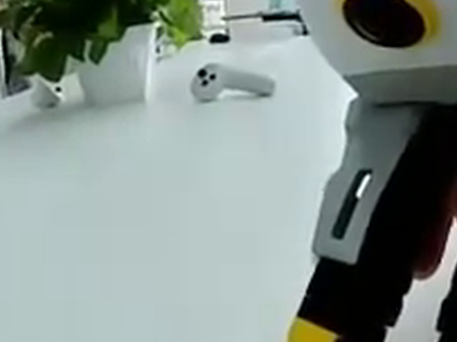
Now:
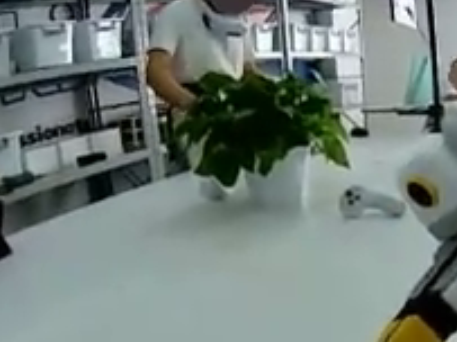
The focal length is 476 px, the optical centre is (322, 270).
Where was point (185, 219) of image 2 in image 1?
[10, 132]
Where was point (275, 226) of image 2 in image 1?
[114, 123]
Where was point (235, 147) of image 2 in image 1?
[62, 33]
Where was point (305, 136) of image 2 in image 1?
[147, 11]
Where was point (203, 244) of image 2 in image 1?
[16, 151]
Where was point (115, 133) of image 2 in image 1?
out of view
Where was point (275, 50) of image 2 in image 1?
out of view
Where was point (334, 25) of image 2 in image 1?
out of view
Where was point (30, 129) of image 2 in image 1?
out of view
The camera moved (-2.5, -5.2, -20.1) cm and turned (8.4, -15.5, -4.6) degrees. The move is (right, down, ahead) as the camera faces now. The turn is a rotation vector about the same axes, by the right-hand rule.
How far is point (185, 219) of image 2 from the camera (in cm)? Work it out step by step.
Same point in image 1: (10, 132)
Lens distortion: too large to triangulate
Depth ≈ 98.6 cm
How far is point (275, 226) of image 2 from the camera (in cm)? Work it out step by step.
Same point in image 1: (114, 123)
Lens distortion: too large to triangulate
Depth ≈ 89.2 cm
